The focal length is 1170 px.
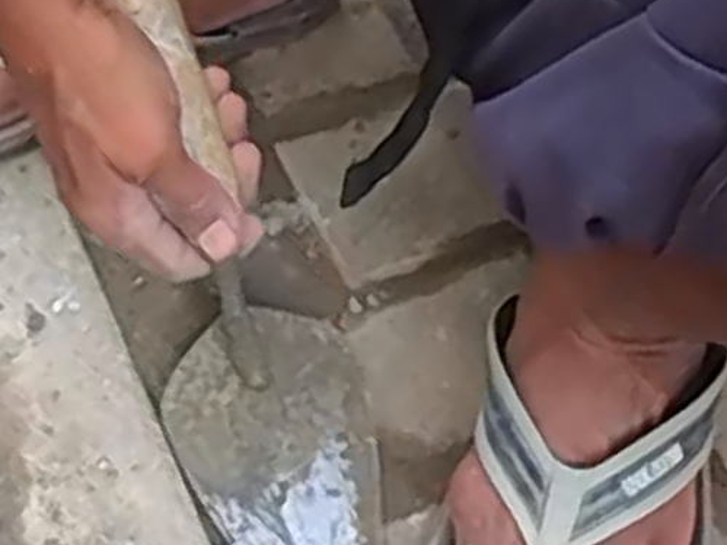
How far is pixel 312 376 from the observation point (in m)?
0.53

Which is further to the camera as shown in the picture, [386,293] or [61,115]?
[386,293]

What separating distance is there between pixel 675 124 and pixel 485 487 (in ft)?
0.73

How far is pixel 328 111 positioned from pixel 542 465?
251mm

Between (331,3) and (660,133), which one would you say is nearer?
(660,133)

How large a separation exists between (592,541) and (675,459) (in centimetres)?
5.0

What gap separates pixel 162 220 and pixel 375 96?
201 millimetres

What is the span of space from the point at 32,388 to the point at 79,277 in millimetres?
61

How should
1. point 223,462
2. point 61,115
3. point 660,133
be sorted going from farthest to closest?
1. point 223,462
2. point 61,115
3. point 660,133

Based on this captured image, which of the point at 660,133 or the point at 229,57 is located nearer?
the point at 660,133

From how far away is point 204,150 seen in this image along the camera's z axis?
494 mm

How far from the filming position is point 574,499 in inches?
18.08

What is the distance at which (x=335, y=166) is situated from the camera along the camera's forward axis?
616mm

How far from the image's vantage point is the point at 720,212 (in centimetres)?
29.3

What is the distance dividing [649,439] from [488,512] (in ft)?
0.23

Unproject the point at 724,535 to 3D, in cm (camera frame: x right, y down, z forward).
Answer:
(15.7, 11.5, 52.1)

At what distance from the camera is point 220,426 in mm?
517

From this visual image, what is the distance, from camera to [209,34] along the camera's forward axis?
0.61 meters

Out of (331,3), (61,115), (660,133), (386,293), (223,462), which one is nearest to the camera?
(660,133)

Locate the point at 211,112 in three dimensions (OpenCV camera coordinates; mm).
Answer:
(-65, -68, 500)

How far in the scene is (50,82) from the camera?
1.437 ft

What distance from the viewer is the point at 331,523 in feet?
1.65

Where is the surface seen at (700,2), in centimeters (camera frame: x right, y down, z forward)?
(7.6, -6.1, 27.5)
